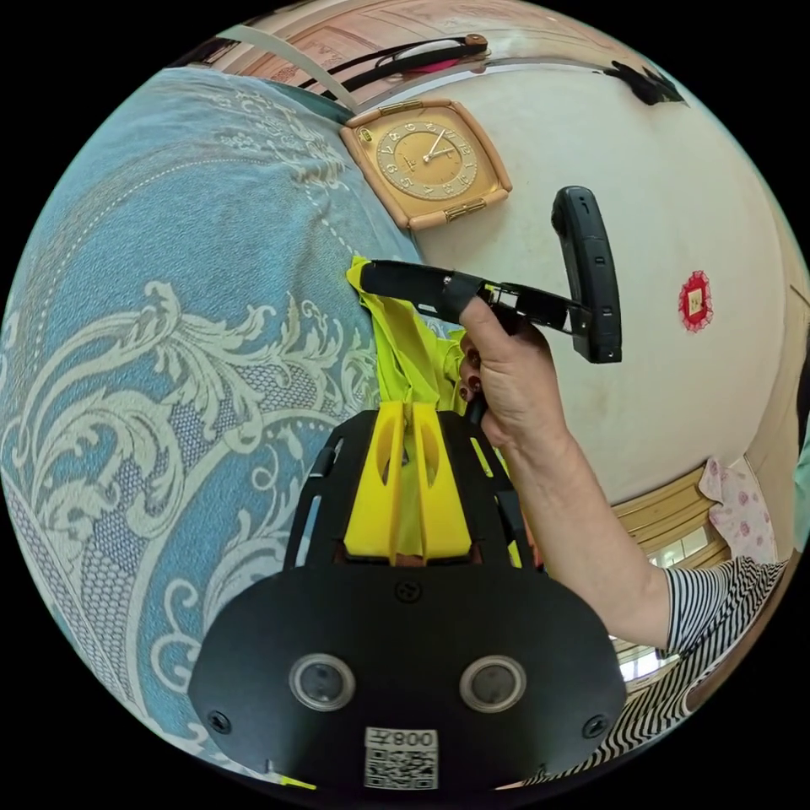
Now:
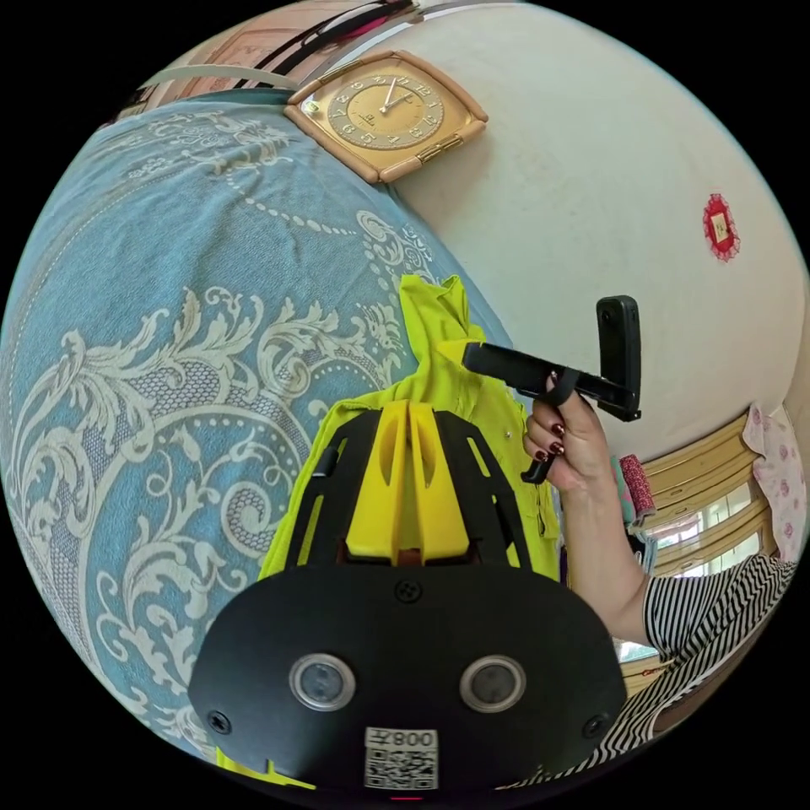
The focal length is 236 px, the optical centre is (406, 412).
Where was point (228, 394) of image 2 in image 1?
[322, 403]
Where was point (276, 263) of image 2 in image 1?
[347, 293]
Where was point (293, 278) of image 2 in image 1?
[358, 310]
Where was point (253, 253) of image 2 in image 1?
[331, 278]
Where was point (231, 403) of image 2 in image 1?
[325, 412]
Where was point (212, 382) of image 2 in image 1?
[311, 390]
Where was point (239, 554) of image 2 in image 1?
hidden
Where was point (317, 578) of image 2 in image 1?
on the gripper
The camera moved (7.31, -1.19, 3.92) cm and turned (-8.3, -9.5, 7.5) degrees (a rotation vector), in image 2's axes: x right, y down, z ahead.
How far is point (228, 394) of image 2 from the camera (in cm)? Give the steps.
Same point in image 1: (322, 403)
Lens distortion: too large to triangulate
Depth by eye ~ 11.5 cm
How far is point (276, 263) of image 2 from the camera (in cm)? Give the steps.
Same point in image 1: (347, 293)
Lens distortion: too large to triangulate
Depth by eye ~ 16.5 cm
